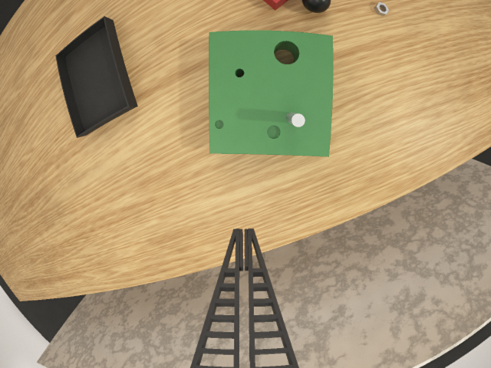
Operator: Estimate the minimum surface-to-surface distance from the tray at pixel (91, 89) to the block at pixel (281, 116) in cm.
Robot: 10
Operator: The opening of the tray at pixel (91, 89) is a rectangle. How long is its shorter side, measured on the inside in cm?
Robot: 10
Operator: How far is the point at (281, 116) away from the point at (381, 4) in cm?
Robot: 21
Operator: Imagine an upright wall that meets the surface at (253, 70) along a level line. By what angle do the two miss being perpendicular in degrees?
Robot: 0
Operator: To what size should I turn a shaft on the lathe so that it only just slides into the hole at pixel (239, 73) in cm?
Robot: 1
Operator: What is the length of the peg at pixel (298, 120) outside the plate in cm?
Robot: 4
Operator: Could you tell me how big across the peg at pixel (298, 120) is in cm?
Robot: 1
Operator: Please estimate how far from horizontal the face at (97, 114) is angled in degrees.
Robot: 0
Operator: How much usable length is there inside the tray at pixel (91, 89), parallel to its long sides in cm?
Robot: 14
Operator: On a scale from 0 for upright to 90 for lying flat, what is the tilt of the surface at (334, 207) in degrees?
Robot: 90
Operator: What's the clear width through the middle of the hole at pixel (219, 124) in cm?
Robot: 1
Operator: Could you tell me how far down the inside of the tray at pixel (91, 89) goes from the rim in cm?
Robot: 2
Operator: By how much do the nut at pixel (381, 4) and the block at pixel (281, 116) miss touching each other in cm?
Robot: 9
